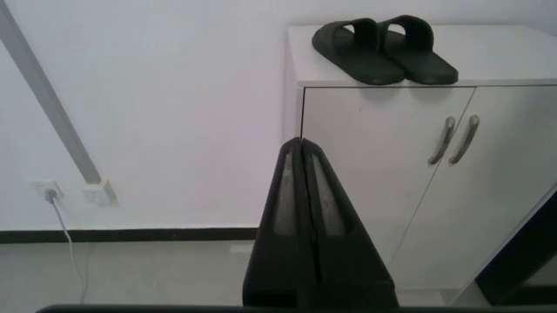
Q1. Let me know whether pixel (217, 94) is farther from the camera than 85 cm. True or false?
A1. False

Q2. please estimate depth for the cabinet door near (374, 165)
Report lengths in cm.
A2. 39.1 cm

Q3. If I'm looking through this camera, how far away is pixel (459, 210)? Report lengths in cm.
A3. 47.1 cm

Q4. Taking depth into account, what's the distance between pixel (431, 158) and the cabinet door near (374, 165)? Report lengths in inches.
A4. 3.1 in

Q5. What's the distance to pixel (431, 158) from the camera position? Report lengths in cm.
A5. 38.8 cm

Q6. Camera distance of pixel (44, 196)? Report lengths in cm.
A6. 70.7 cm

